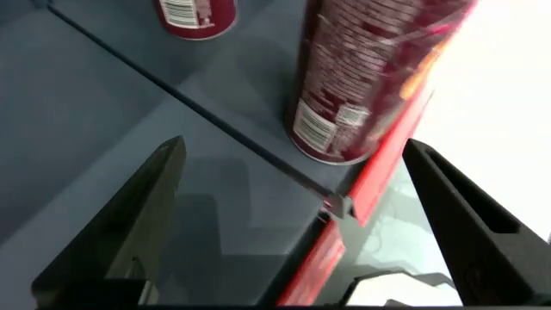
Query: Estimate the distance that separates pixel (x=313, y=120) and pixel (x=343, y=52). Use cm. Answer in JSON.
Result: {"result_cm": 5.1}
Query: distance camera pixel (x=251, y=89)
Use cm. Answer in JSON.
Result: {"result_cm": 21.3}
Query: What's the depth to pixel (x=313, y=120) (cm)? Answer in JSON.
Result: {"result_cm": 16.6}
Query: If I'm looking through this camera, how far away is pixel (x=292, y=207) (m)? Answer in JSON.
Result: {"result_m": 0.176}
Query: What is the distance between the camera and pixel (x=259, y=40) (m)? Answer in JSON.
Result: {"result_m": 0.235}
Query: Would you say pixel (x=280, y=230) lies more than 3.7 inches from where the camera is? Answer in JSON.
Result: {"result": true}
